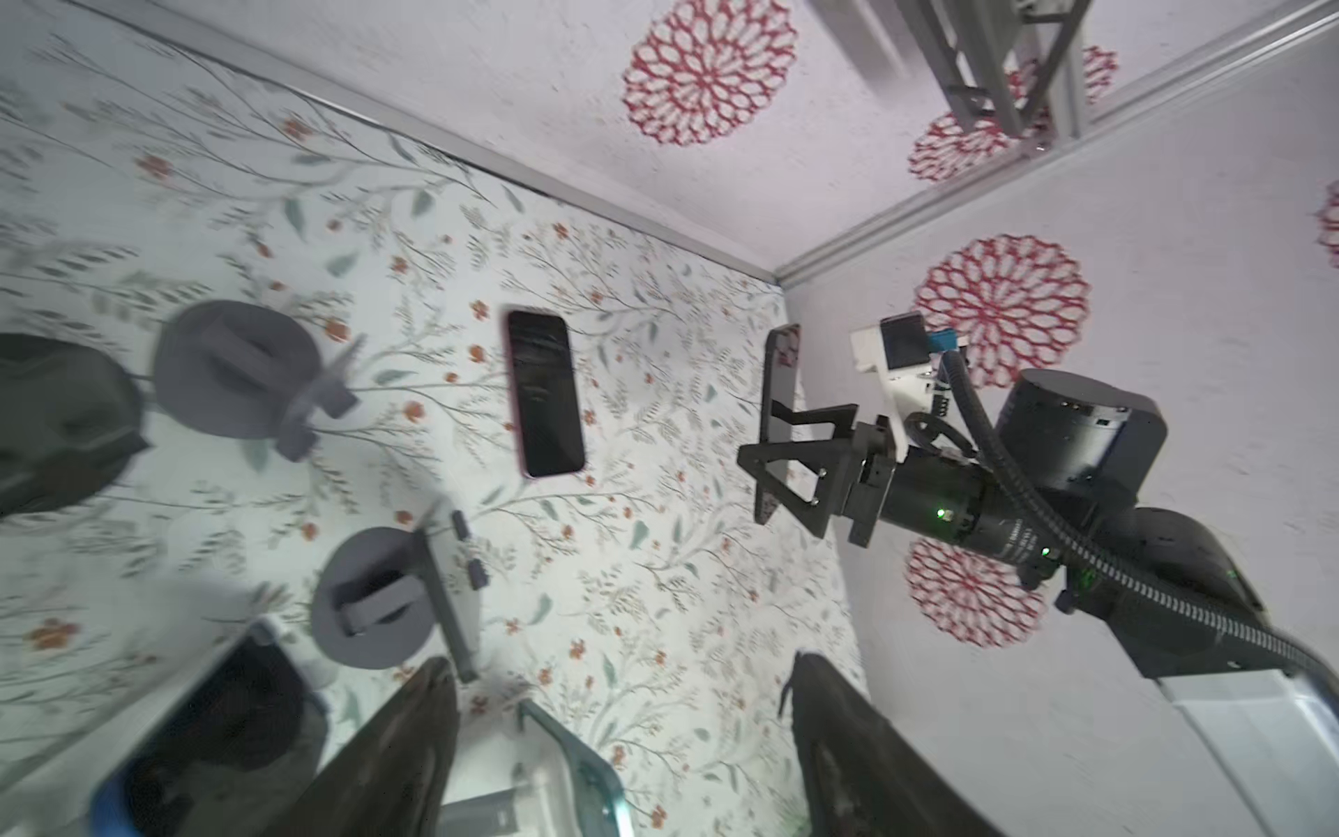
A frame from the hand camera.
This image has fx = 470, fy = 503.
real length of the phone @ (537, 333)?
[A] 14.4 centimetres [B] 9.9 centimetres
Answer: A
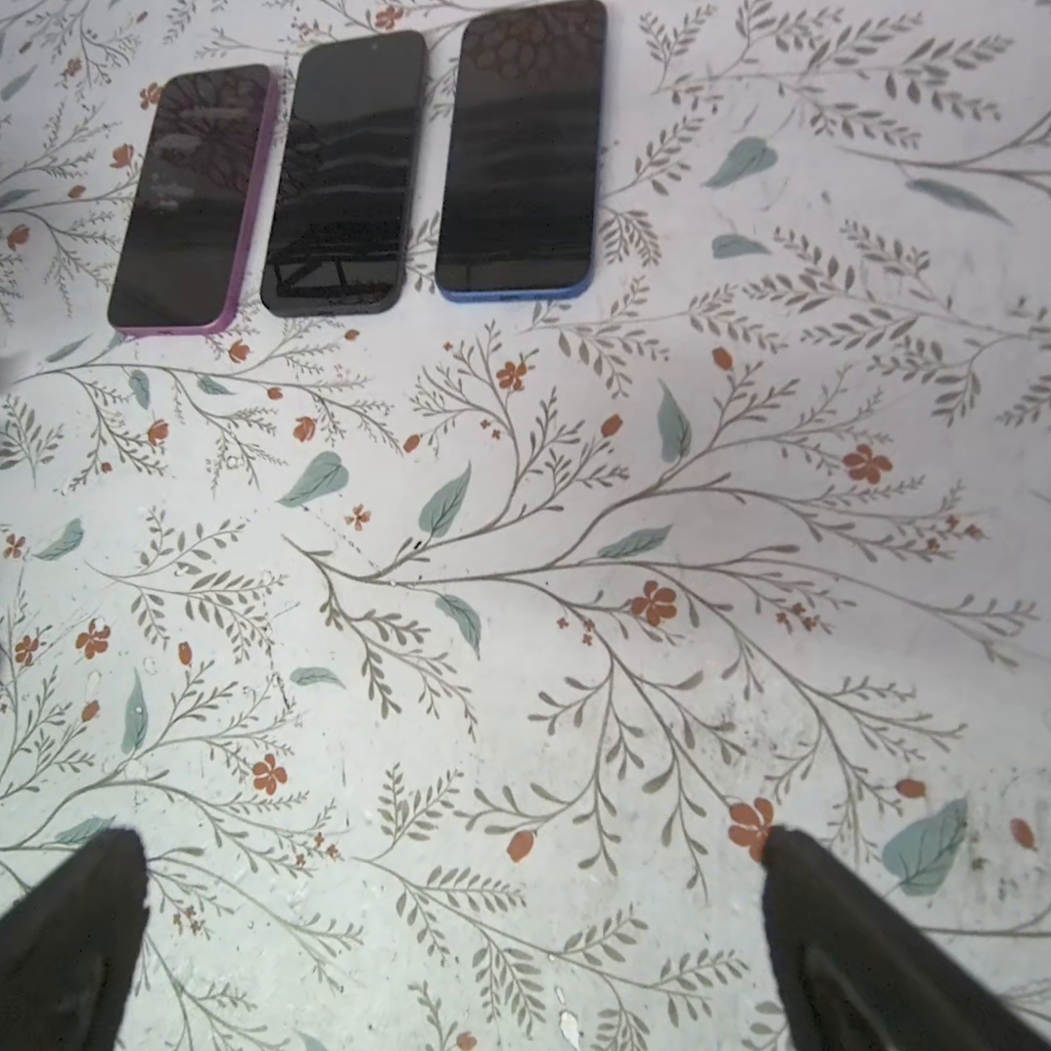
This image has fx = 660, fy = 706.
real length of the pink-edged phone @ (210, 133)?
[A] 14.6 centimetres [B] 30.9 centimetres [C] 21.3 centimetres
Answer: A
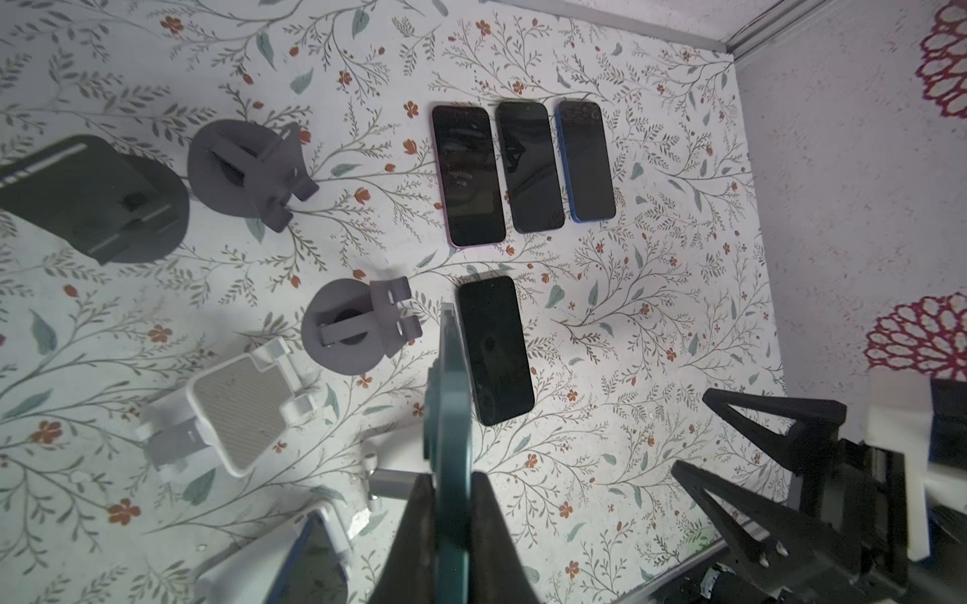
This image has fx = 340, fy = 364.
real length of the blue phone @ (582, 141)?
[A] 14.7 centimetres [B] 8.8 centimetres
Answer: A
